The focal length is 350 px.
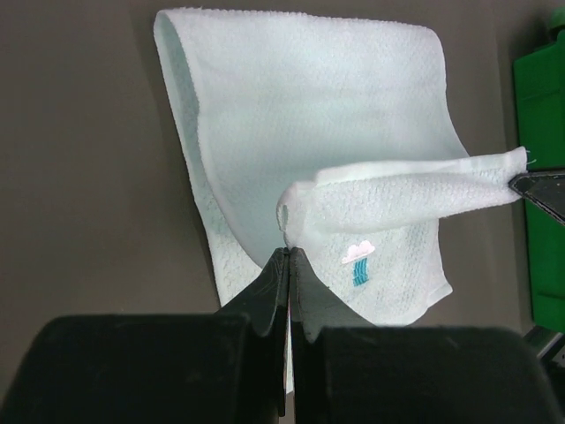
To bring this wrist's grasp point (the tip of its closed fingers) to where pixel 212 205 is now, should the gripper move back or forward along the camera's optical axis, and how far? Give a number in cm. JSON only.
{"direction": "forward", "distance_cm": 6.6}

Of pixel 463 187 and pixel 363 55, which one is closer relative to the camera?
pixel 463 187

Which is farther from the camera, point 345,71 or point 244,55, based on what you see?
point 345,71

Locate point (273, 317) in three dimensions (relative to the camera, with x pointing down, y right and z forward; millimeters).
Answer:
(23, -3, 77)

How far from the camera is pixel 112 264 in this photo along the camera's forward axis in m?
0.188

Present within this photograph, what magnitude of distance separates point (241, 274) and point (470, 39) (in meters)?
0.356

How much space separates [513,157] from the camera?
0.248m

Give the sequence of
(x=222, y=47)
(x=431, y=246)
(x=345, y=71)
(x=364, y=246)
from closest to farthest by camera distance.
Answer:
(x=222, y=47) < (x=345, y=71) < (x=364, y=246) < (x=431, y=246)

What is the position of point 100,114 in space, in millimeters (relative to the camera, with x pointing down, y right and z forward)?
(-53, -100, 184)

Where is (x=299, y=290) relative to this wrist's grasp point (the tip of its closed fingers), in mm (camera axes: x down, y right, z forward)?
(3, 3, -52)

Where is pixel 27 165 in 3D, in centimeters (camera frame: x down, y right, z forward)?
(-2.3, -12.7, 16.7)

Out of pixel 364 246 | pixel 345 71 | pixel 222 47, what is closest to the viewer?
pixel 222 47

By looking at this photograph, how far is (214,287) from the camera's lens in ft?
0.722

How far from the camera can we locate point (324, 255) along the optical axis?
261 millimetres

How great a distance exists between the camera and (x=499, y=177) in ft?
0.818

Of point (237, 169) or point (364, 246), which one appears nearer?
point (237, 169)

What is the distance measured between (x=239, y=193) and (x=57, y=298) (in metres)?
0.111

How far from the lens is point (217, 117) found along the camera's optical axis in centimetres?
20.3

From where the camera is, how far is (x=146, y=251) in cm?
19.8

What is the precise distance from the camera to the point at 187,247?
0.210 meters

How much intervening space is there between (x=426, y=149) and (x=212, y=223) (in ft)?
0.624

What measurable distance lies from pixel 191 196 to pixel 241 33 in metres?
0.105

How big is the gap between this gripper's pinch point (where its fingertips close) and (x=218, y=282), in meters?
0.085

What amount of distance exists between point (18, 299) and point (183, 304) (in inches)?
3.21

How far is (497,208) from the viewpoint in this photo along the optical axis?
0.408 m

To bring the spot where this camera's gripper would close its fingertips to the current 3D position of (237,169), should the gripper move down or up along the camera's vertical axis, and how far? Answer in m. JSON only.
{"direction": "up", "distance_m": 0.046}

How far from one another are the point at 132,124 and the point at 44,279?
9.3 centimetres
